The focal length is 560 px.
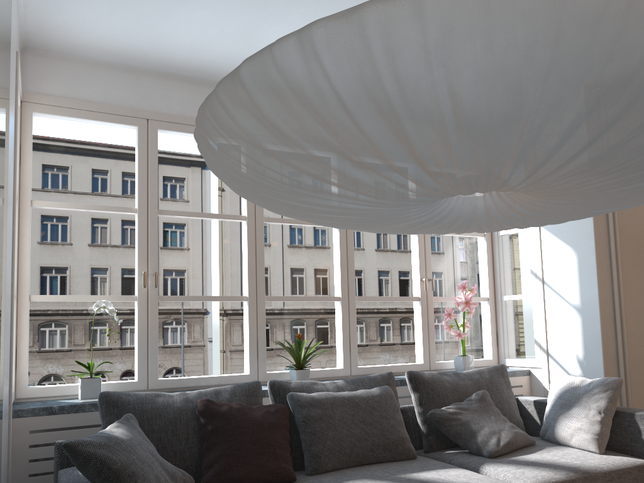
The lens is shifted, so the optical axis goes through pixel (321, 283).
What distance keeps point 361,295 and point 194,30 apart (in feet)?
166

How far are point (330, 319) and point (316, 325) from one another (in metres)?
1.49

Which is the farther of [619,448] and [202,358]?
[202,358]

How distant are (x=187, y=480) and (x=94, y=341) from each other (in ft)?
187

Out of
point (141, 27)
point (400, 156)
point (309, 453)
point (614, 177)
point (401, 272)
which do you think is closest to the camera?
point (400, 156)

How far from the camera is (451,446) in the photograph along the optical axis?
3.30 meters

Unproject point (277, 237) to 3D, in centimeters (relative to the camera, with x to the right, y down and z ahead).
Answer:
(-435, -451, 5461)

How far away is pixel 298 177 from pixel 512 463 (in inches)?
89.0

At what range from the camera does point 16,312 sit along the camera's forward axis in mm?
2961

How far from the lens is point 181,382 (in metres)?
3.37

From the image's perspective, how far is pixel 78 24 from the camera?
9.63 feet

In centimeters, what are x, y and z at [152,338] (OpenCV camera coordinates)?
(-101, 33, 332)

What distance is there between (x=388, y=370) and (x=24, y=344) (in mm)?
2358

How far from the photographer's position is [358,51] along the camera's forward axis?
2.88 ft

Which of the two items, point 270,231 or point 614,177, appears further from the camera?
point 270,231

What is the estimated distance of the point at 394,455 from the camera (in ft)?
9.69

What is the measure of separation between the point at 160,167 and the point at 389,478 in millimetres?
58204

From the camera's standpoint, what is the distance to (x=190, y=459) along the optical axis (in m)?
2.62

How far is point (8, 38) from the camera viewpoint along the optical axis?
2.11 metres

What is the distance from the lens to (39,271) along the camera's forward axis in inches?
2158

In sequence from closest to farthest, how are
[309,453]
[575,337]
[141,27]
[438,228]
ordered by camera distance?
[438,228] → [309,453] → [141,27] → [575,337]

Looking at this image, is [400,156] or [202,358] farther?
[202,358]

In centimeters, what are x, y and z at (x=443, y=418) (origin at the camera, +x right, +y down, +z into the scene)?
(70, 78, 322)
